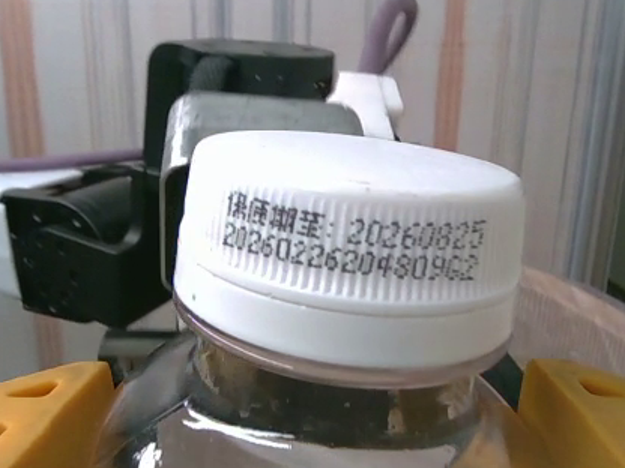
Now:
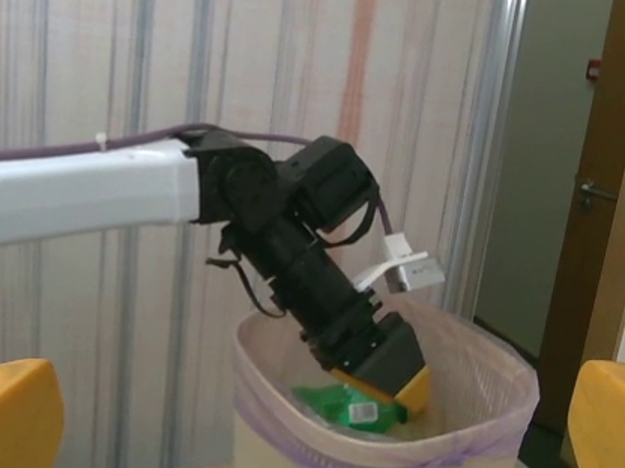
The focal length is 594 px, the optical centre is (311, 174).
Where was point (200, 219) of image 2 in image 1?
moved
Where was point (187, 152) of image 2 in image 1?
moved
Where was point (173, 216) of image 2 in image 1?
moved
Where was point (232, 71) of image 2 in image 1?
[317, 30]
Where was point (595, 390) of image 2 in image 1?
on the gripper
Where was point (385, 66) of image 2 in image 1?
[487, 10]
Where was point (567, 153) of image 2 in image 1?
out of view
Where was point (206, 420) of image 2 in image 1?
hidden
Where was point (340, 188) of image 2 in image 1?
moved
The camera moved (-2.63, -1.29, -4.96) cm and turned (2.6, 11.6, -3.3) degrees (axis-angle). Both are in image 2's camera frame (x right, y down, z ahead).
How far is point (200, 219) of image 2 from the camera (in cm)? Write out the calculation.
Match in image 1: it moved, so can't triangulate
Depth ≈ 43.2 cm
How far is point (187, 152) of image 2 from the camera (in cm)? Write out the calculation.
Match in image 1: it moved, so can't triangulate
Depth ≈ 42.0 cm
